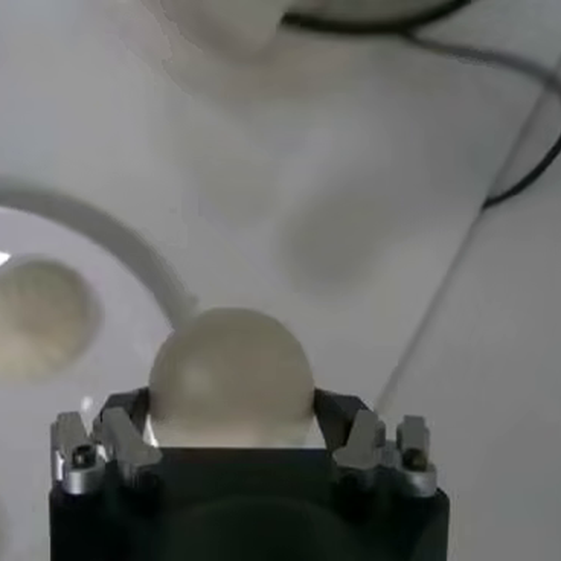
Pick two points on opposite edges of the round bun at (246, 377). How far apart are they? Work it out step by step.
Real span ≈ 7.7 cm
Edges: (150, 377), (313, 377)
Span in the image = 313 − 150 = 163 px
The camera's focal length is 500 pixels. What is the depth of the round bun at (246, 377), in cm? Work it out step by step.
Distance from the camera = focal length × real span ÷ span in the image = 500 × 7.7 ÷ 163 = 23.6 cm
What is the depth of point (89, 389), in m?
0.41
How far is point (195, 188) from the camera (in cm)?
42.3
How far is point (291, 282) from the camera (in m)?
0.45
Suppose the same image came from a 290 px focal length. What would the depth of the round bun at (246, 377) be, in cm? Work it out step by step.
Distance from the camera = focal length × real span ÷ span in the image = 290 × 7.7 ÷ 163 = 13.7 cm
